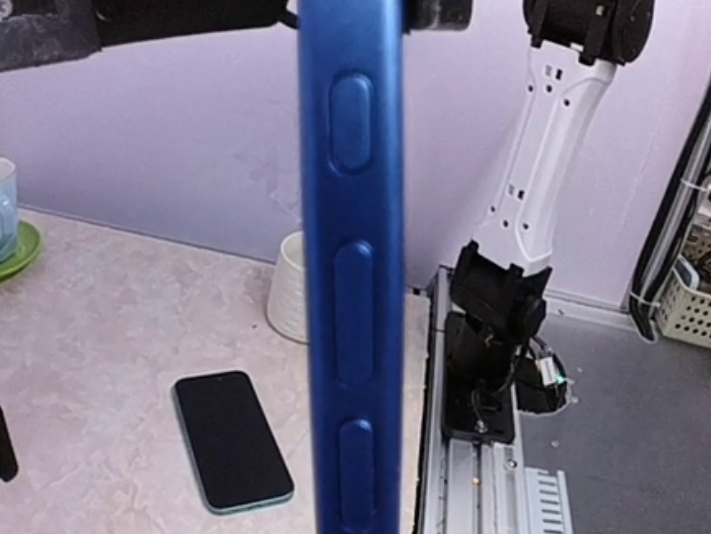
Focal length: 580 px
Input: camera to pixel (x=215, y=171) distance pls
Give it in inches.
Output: around 30.0 inches
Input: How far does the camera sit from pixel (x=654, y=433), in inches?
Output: around 21.5 inches
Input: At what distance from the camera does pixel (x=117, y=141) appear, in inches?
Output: around 29.8 inches
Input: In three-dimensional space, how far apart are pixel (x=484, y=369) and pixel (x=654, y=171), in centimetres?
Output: around 36.4 centimetres
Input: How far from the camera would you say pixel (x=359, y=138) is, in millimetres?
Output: around 43 millimetres
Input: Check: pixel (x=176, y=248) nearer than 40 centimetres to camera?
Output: no
